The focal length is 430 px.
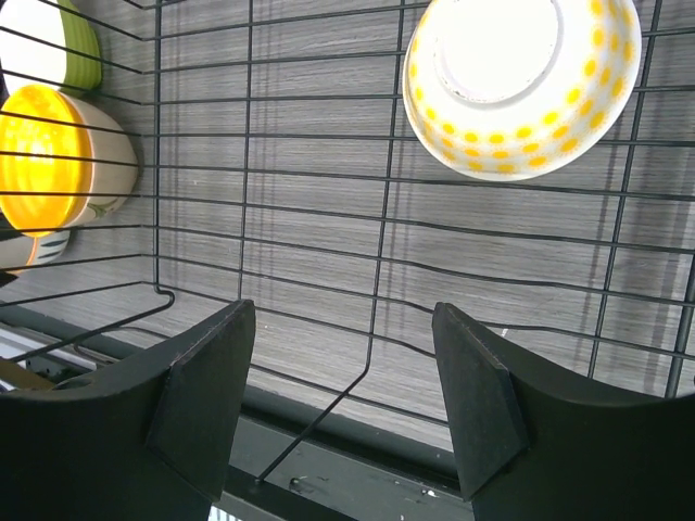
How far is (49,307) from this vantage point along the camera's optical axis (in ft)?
1.668

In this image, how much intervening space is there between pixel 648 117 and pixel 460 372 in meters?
0.206

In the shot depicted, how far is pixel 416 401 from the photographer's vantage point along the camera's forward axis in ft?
1.017

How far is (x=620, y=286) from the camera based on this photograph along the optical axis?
0.243 m

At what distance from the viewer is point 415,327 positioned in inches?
11.93

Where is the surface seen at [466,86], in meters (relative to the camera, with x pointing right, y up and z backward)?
(0.055, 0.081, -0.197)

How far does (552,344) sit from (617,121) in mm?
135

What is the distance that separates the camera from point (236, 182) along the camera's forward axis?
358mm

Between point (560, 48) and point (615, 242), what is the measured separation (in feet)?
0.340

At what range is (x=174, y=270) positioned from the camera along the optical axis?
40.4 centimetres

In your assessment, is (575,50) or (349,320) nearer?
(575,50)

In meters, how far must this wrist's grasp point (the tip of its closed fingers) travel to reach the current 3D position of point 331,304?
0.183

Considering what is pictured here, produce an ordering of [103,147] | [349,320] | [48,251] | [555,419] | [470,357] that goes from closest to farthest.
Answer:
1. [555,419]
2. [470,357]
3. [349,320]
4. [103,147]
5. [48,251]

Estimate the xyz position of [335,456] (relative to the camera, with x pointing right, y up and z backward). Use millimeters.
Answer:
(-12, -161, -346)

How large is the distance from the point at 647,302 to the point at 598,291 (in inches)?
1.39

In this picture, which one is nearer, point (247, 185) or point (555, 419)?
point (555, 419)

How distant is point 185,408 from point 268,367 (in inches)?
11.36

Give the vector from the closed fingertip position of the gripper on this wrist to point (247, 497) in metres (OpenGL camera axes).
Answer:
(-0.041, -0.085, -0.033)

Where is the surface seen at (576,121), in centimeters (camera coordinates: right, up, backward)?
(10.9, 6.7, -20.2)

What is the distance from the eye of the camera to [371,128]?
0.979ft

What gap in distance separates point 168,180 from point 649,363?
0.395 metres

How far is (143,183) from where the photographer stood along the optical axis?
16.07 inches

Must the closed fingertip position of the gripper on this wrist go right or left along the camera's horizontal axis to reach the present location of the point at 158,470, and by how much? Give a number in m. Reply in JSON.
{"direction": "left", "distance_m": 0.032}

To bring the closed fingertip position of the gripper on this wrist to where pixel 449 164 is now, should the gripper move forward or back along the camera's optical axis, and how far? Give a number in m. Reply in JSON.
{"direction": "forward", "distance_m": 0.103}

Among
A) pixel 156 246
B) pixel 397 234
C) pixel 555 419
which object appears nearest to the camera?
pixel 555 419

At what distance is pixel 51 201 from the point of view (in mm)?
355

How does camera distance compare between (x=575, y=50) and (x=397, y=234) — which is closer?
(x=575, y=50)
